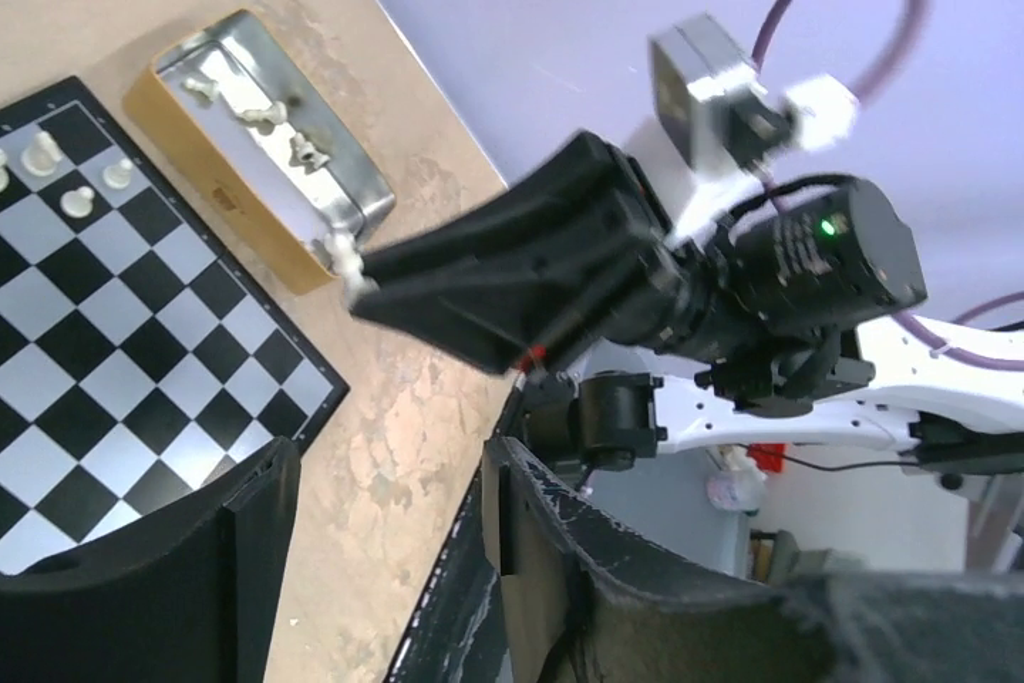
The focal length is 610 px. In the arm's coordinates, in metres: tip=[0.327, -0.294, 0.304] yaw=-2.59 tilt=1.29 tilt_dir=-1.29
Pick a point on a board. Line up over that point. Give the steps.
Board: at (67, 362)
Where the gripper would land: (81, 517)
Offset right in the picture ≈ -0.024 m
Offset up in the picture ≈ 0.084 m
Picture right, in the arm's axes = (cos(yaw), sin(yaw)) = (cos(-2.59), sin(-2.59)) = (-0.852, -0.524)
Picture up, in the arm's axes = (-sin(yaw), cos(yaw)) = (0.524, -0.852)
Move = offset right · picture right + offset up · picture up = -0.024 · (-0.852, -0.524) + 0.084 · (0.524, -0.852) = (0.064, -0.059) m
New position = tip + move = (0.327, -0.294) + (0.064, -0.059) = (0.391, -0.353) m
Length of the move = √(0.064² + (-0.059)²) = 0.087 m
Lined up before moving (within 0.02 m)? 0.087 ≥ 0.02, so no
